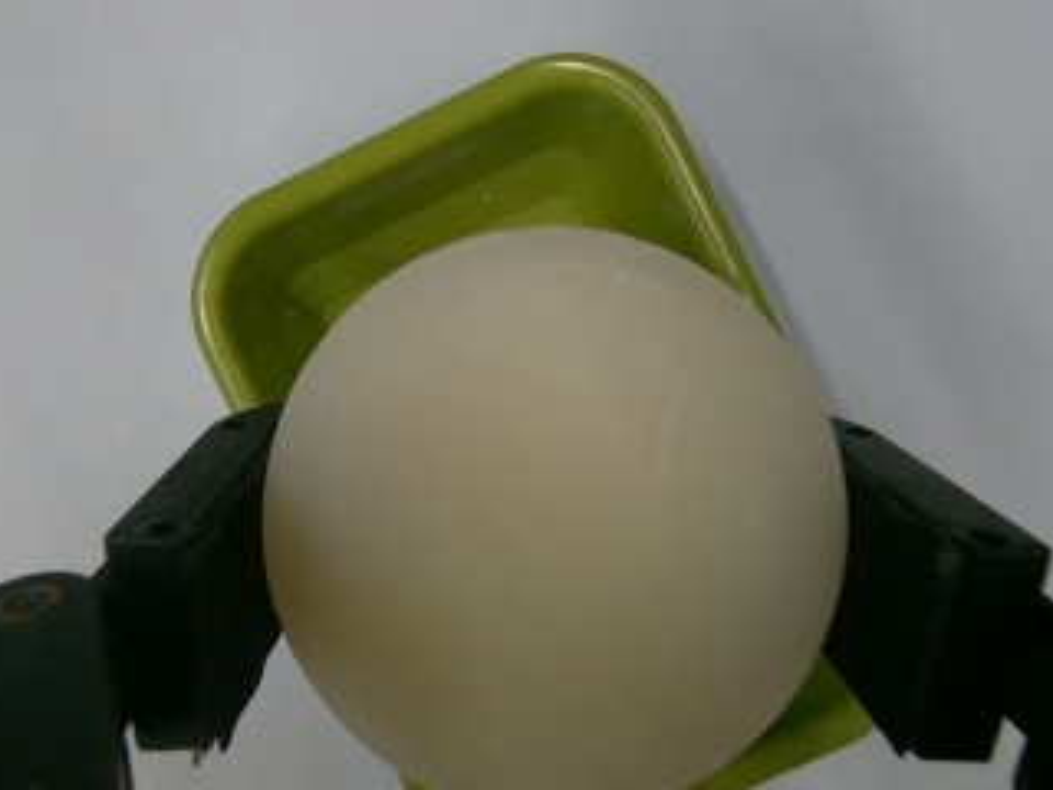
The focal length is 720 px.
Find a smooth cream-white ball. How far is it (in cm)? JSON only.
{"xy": [557, 501], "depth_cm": 6.9}
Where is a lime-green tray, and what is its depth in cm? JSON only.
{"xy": [554, 146], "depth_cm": 13.8}
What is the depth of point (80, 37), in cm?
16.5
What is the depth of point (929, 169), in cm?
15.0
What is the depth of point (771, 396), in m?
0.072
